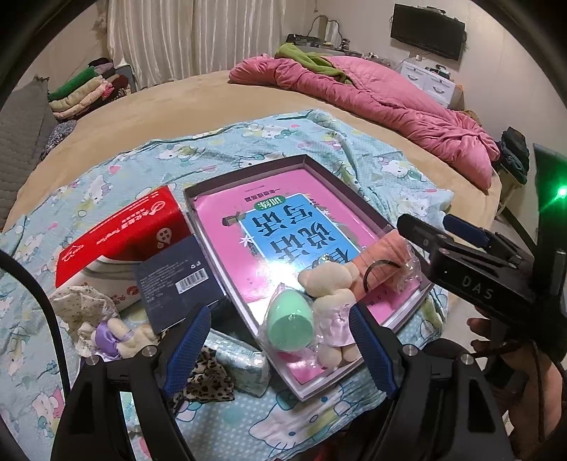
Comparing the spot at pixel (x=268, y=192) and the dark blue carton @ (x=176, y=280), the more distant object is the spot at pixel (x=268, y=192).
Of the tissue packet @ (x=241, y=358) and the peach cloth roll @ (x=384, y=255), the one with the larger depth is the peach cloth roll.
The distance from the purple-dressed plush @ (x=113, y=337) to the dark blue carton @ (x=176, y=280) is 98 mm.
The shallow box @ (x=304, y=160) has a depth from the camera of 369 mm.
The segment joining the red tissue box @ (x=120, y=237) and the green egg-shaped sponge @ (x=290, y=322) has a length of 179 mm.
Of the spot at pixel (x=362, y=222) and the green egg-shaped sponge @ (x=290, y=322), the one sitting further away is the spot at pixel (x=362, y=222).
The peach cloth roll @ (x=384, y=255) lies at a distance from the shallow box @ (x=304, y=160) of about 238 mm.
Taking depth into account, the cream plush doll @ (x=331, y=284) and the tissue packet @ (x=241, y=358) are 105 mm apart.
